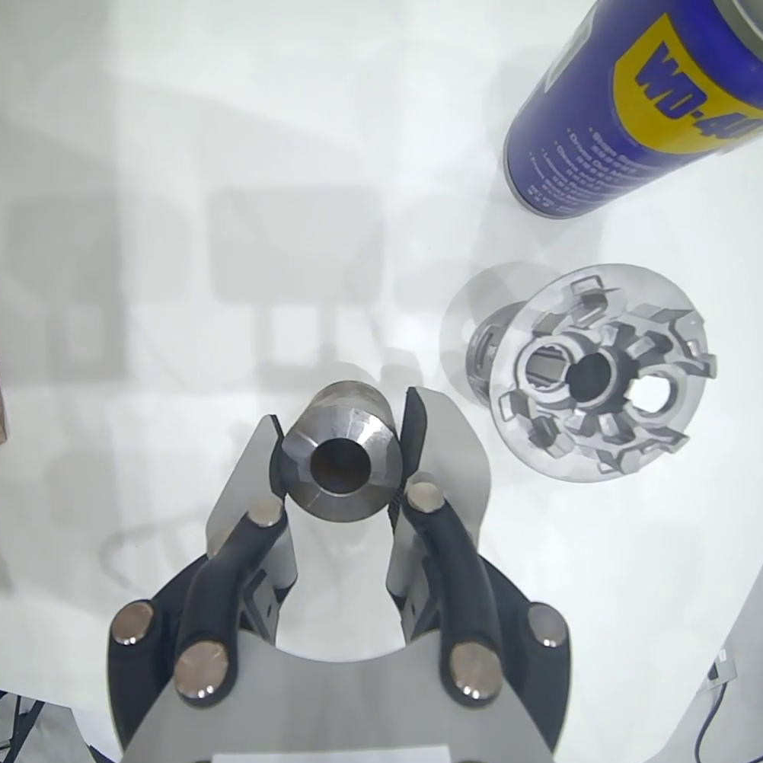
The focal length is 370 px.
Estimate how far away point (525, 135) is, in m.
0.110
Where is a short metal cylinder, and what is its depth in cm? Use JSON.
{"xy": [341, 467], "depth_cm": 10.3}
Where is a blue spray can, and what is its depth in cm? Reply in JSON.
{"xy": [641, 100], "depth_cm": 6.7}
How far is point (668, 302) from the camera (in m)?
0.085
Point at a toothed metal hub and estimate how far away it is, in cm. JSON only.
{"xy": [602, 380], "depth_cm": 10.1}
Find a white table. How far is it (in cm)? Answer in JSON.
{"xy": [183, 190], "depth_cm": 14.0}
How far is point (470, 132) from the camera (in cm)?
12.9
